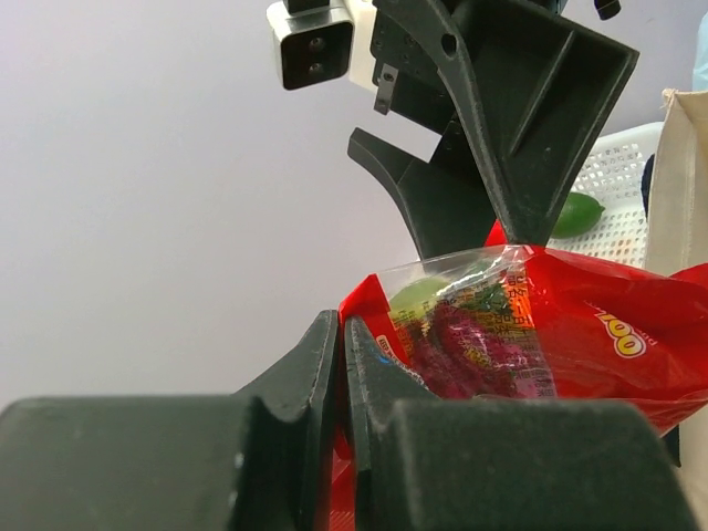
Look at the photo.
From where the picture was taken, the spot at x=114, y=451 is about 0.031 metres away.
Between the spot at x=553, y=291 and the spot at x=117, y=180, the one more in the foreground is the spot at x=553, y=291.
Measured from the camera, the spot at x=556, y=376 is 0.139 metres away.
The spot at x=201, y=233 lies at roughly 0.540 metres from the camera.
